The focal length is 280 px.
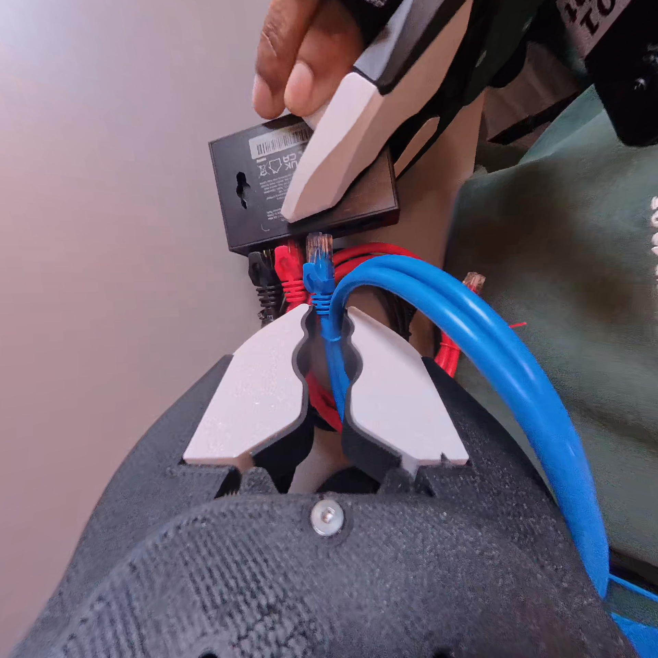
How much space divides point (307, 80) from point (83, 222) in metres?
0.116

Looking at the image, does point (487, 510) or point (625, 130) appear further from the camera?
point (625, 130)

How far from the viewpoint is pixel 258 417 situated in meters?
0.073

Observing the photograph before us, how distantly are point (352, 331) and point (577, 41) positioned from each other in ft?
0.543

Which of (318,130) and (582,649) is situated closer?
(582,649)

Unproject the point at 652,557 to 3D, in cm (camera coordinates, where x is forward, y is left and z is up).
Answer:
(16.1, -18.8, -13.3)

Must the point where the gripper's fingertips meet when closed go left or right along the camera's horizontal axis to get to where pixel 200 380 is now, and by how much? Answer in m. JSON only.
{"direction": "left", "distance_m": 0.039}

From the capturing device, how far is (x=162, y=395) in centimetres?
14.6

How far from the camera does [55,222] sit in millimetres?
122

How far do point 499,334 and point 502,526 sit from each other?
0.123ft

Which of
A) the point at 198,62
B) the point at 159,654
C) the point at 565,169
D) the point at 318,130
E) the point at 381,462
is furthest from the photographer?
the point at 565,169

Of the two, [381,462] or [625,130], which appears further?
[625,130]

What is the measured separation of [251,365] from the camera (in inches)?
3.57

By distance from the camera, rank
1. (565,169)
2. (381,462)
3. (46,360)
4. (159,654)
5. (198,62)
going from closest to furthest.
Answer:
(159,654)
(381,462)
(46,360)
(198,62)
(565,169)

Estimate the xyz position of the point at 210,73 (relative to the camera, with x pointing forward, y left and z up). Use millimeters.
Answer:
(151, 65, 140)

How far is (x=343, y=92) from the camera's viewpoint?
95 mm

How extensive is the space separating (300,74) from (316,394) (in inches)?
5.52

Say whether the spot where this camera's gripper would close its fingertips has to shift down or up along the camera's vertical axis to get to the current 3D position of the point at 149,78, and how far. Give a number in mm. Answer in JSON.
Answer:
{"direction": "up", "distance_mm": 116}

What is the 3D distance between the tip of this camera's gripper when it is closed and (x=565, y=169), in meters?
0.213

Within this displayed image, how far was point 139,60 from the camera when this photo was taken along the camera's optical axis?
13.5 cm

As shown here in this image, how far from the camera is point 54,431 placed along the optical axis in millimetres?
124

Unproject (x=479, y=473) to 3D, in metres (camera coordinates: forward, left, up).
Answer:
(0.061, -0.033, -0.032)

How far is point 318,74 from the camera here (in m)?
0.101

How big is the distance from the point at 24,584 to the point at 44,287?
130mm

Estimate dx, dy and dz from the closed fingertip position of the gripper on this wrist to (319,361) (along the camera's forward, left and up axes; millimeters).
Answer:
(34, 6, -30)

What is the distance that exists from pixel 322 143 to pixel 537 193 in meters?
0.201

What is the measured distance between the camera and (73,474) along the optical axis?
5.04 inches
